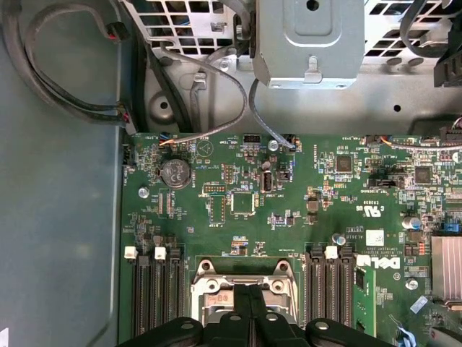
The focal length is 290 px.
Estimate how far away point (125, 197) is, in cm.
21.0
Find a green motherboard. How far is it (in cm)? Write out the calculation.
Pixel: (351, 209)
Opposite edges: (121, 237), (431, 240)
Size in the image = √((431 - 121)² + (240 - 237)²) = 310 px
Actual size ≈ 22.7 cm
Distance from the camera = focal length · actual size / size in the image = 290 · 22.7 / 310 = 21.2 cm
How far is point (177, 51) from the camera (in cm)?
21.6
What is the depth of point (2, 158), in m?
0.103
